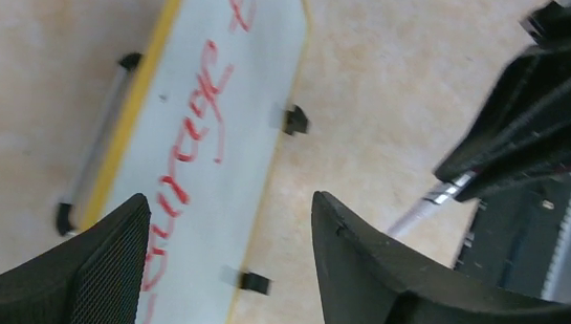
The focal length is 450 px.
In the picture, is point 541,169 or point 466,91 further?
point 466,91

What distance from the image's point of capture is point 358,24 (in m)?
0.481

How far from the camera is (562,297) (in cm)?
55.6

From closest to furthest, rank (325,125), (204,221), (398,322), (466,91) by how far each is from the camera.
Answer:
1. (398,322)
2. (204,221)
3. (325,125)
4. (466,91)

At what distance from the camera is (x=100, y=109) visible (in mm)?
351

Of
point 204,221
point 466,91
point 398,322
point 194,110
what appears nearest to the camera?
point 398,322

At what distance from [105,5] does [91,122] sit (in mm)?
102

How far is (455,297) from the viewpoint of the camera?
0.239 ft

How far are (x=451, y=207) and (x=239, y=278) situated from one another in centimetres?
25.8

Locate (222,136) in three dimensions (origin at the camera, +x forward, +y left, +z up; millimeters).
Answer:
(275, 39, 15)

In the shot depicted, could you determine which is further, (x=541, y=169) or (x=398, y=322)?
(x=541, y=169)

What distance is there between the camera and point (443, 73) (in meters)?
0.526

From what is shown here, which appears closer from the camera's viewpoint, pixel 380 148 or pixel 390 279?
pixel 390 279

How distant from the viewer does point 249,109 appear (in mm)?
310

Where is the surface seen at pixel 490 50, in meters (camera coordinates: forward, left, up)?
(0.565, -0.243, 0.133)

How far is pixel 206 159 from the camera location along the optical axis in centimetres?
25.9

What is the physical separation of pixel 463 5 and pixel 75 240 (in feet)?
1.846

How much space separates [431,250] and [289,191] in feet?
0.560

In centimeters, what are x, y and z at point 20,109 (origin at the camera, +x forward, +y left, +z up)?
(32.4, 20.4, 4.0)

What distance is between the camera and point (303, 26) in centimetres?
40.0

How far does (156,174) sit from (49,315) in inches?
5.76

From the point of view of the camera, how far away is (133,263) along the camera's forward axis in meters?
0.118

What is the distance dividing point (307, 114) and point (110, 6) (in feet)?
0.668
